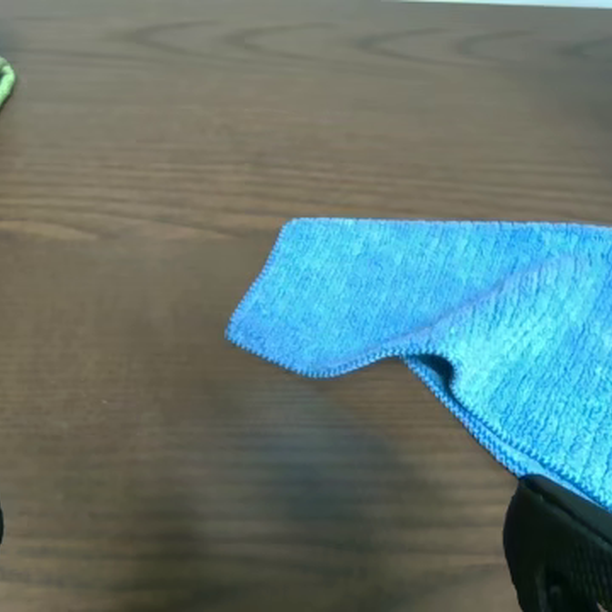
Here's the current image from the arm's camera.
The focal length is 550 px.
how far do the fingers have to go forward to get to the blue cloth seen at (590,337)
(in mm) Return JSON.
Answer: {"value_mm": 164}
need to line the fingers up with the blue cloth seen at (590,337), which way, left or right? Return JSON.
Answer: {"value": "right"}
